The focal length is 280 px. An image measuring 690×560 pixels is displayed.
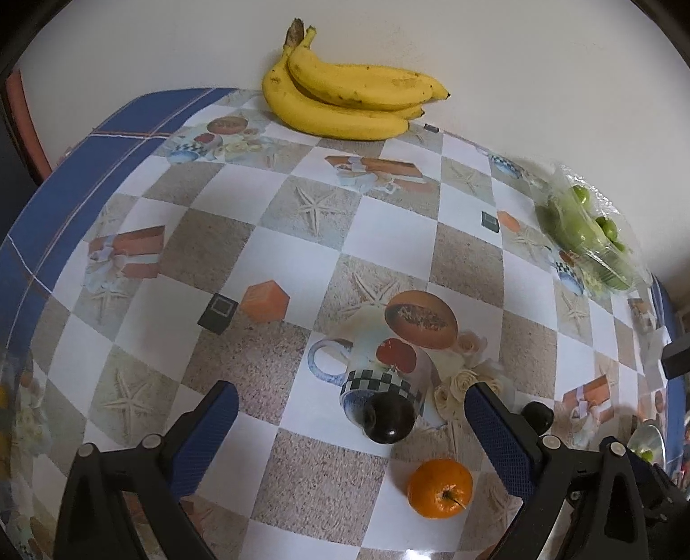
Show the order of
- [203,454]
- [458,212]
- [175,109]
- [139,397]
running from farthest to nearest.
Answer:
[175,109] > [458,212] > [139,397] > [203,454]

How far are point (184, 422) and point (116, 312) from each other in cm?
13.8

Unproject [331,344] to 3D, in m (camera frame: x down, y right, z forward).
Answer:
(0.038, -0.008, 0.160)

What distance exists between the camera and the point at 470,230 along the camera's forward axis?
223 mm

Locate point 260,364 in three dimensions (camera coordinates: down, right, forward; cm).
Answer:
(4.8, -4.9, 14.9)

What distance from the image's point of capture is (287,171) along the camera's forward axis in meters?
0.228

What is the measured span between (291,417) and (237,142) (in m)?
0.261

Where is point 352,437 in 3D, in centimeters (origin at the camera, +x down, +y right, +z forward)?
(8.8, 0.4, 13.5)

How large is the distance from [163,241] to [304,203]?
4.57 inches

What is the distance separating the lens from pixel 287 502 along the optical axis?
0.111 metres

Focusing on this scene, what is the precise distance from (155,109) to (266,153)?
27.3 centimetres

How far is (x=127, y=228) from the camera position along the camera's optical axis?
18.1cm

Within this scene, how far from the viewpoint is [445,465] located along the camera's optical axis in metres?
0.113

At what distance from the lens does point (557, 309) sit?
0.197 meters

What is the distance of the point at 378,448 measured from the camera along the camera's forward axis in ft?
0.439

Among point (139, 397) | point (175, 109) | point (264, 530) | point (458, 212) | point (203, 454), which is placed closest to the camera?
point (203, 454)

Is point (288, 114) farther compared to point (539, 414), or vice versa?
point (288, 114)

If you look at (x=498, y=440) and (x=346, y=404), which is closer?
(x=498, y=440)

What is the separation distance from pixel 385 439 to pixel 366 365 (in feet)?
0.155

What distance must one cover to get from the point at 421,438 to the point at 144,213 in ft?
0.901

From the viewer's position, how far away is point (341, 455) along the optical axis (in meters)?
0.130

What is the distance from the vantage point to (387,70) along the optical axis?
0.806 ft

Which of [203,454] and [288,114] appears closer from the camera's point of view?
[203,454]
